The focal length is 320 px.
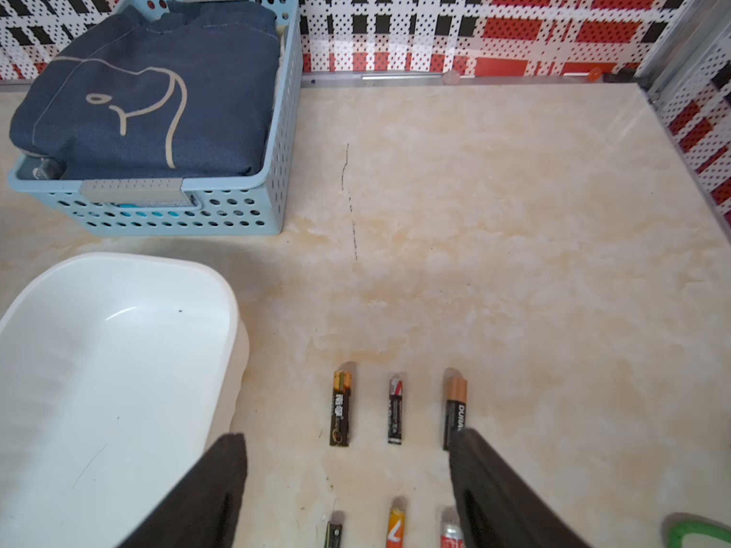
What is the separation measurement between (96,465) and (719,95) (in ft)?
2.359

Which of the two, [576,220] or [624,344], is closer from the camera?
[624,344]

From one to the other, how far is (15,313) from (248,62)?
281 millimetres

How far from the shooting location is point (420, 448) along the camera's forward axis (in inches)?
9.34

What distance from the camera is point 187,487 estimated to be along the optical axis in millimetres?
68

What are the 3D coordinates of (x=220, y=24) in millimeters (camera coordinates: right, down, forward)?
(-171, -274, 365)

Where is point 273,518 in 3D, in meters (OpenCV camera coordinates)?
(-0.063, 0.155, 0.214)

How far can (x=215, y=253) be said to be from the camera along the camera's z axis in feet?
1.002

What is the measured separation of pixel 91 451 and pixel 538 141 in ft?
1.661

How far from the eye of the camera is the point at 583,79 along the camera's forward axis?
46.2 centimetres

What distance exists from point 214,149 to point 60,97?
135mm

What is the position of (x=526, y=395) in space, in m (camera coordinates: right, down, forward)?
(0.123, 0.087, 0.257)

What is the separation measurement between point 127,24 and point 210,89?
0.587 ft

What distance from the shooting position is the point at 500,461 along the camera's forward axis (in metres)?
0.082

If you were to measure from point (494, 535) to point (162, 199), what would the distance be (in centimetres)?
27.6

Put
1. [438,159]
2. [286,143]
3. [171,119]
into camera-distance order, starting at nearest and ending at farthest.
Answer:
[171,119] < [286,143] < [438,159]

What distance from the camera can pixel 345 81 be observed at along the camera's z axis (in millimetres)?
441

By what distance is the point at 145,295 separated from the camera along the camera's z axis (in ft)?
0.843

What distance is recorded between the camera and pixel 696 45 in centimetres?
41.6

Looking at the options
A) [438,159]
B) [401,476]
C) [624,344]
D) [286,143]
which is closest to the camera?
[401,476]

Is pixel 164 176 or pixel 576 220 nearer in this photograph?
pixel 164 176

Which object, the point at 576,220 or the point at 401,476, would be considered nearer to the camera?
the point at 401,476

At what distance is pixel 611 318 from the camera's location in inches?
11.31
